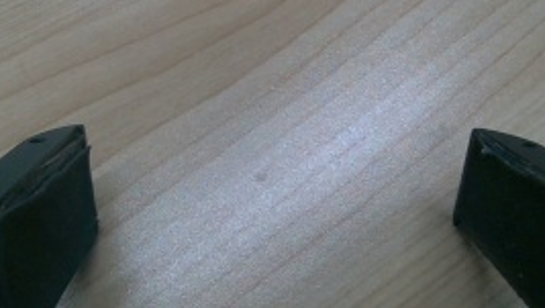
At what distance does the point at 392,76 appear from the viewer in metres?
0.122

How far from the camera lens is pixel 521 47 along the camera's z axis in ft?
0.424

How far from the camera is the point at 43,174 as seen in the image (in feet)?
0.240

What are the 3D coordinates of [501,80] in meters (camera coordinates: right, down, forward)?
(0.062, -0.020, 0.124)

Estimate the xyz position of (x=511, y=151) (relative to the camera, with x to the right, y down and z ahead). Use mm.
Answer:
(43, 0, 82)

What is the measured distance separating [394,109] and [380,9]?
33 millimetres

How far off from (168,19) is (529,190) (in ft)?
0.321

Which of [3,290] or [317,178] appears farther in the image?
[317,178]

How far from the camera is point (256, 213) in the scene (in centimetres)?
10.4

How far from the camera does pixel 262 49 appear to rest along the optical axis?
0.123m

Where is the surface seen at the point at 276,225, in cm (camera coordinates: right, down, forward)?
(0.1, 1.7, 10.3)

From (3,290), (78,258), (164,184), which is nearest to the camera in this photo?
(3,290)

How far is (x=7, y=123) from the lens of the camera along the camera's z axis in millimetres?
108

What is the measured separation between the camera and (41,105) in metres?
0.111

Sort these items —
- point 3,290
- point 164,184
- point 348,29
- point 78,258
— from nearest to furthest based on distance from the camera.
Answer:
point 3,290 → point 78,258 → point 164,184 → point 348,29

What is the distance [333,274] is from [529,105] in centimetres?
7.1

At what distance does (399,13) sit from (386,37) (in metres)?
0.010

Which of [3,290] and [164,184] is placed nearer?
[3,290]

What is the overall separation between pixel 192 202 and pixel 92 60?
0.049 metres

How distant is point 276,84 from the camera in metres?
0.118

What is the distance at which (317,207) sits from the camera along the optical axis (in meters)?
0.105

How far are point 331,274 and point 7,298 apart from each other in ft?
0.210

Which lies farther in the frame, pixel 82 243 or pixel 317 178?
pixel 317 178
